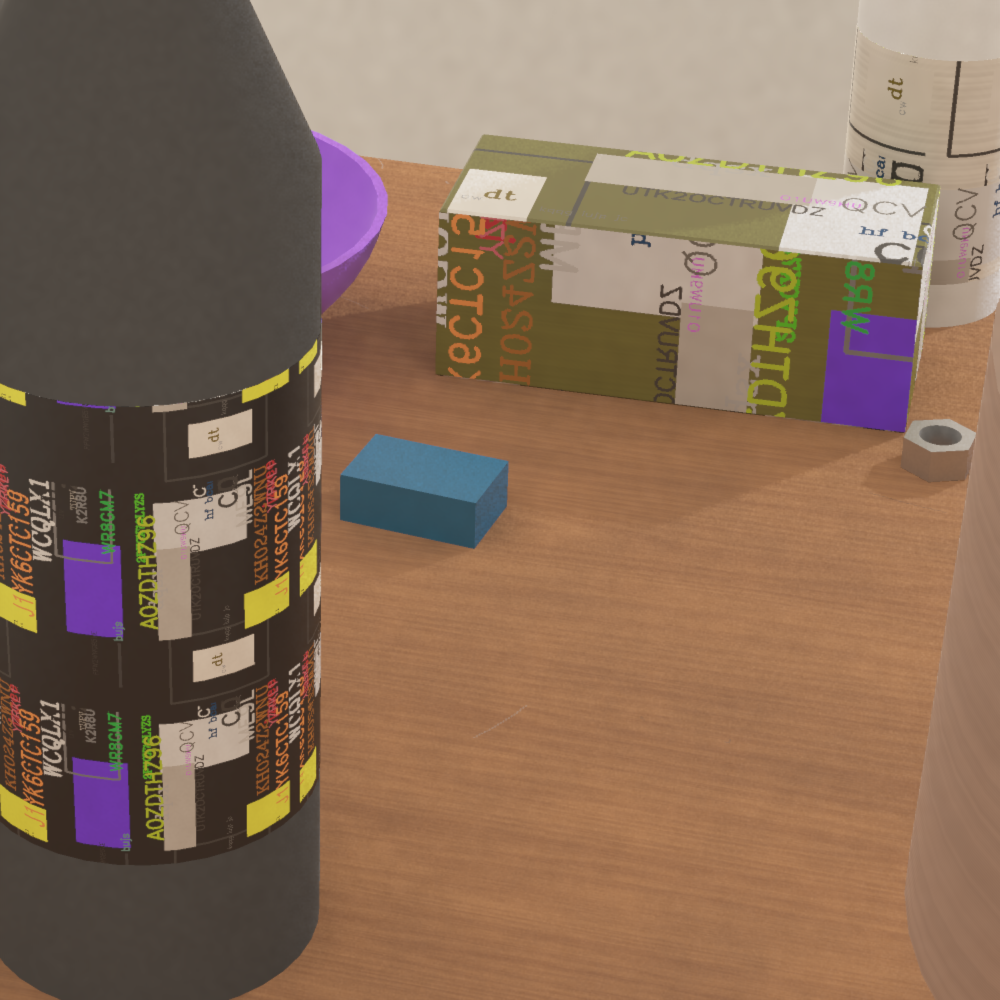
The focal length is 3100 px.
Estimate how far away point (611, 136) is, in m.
1.38
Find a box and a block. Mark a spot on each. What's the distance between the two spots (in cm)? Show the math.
Box: at (686, 281), depth ~ 91.4 cm
Block: at (424, 491), depth ~ 85.4 cm
Difference in the image plane ~ 9.8 cm
Depth difference = 91.4 - 85.4 = 6.0 cm
Total distance = sqrt(difference in the image plane**2 + depth difference**2) = sqrt(9.8**2 + 6.0**2) = 11.5 cm
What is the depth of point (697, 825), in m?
0.75
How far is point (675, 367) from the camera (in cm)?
92.8
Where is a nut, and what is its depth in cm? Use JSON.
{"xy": [938, 450], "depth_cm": 89.4}
